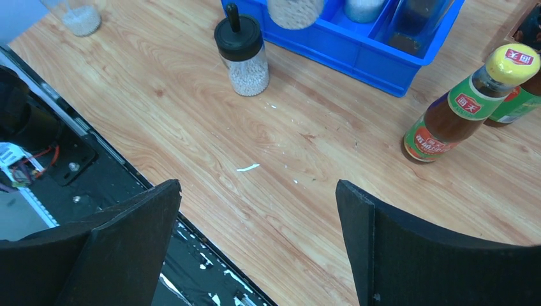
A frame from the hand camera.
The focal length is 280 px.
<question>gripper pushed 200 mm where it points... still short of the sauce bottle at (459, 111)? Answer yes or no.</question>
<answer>No</answer>
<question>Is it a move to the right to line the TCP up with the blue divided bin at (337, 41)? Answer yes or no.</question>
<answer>Yes</answer>
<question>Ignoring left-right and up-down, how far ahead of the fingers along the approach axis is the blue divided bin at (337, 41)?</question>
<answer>Approximately 29.2 cm</answer>
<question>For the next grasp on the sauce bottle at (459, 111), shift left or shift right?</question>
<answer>Right</answer>
